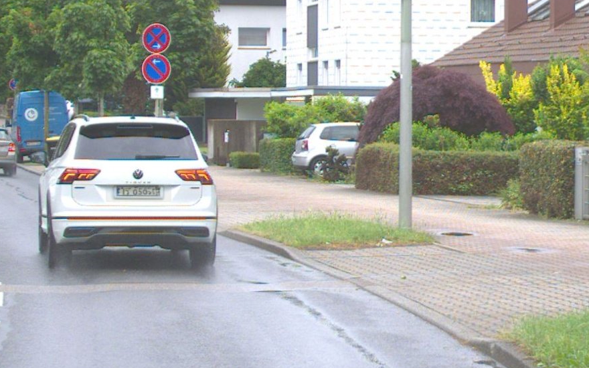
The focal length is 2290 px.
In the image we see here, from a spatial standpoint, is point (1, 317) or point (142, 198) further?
point (142, 198)

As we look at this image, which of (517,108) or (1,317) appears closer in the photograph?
(1,317)

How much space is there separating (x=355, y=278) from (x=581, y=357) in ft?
29.9

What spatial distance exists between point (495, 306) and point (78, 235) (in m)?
6.20

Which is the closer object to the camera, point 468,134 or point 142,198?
point 142,198

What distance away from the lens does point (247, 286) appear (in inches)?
867

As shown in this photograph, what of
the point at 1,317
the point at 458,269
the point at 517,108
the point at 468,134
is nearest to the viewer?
the point at 1,317

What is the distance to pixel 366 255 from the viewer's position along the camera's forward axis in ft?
84.7

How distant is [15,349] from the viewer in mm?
15919

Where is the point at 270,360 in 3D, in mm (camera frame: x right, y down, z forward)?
(-159, 1169, 15315)

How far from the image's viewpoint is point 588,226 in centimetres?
3139

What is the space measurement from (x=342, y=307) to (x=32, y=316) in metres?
2.84

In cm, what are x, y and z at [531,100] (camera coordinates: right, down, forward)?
(579, -202, 5595)

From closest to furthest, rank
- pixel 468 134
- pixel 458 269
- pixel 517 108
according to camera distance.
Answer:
pixel 458 269
pixel 468 134
pixel 517 108

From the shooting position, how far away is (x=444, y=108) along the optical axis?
179ft

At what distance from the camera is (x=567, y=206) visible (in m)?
35.2

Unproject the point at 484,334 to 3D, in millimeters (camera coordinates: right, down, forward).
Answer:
(1405, 1111, 16973)

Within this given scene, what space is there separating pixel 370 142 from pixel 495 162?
11724 mm

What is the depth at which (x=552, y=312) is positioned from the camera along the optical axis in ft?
61.4

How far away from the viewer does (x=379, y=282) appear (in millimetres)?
22408

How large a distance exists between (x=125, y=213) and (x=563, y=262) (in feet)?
15.2

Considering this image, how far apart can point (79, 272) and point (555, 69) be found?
29.4 metres

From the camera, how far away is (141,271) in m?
23.7
